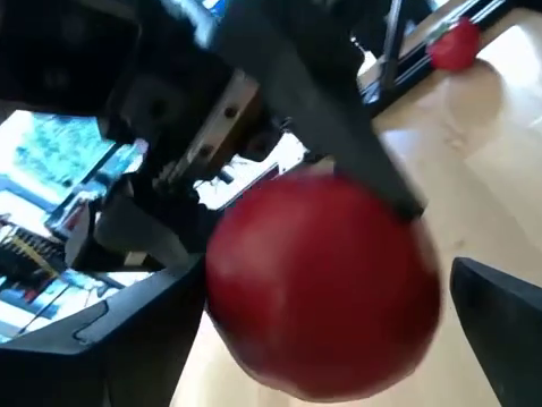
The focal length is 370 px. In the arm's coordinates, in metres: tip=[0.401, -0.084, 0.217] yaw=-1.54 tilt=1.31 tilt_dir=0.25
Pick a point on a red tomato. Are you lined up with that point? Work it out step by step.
Red tomato: at (323, 282)
Spot straight below the gripper: (333, 270)
Gap right in the image ≈ 0.010 m (measured parallel to the ground, though from here the point appears left of the landing spot)
Gap up in the image ≈ -0.022 m
Image right, in the arm's axes = (cos(yaw), sin(yaw)) = (cos(-1.54), sin(-1.54)) = (0.031, -1.000)
Image up, in the arm's axes = (-sin(yaw), cos(yaw)) = (1.000, 0.031)
Move = gap right × image right + gap up × image up = 0.010 × (0.031, -1.000) + (-0.022) × (1.000, 0.031) = (-0.022, -0.011) m
New position = tip + move = (0.401, -0.084) + (-0.022, -0.011) = (0.379, -0.095) m
Distance to move = √((-0.022)² + (-0.011)²) = 0.025 m
Lined up (within 0.02 m)? 0.025 ≥ 0.02, so no
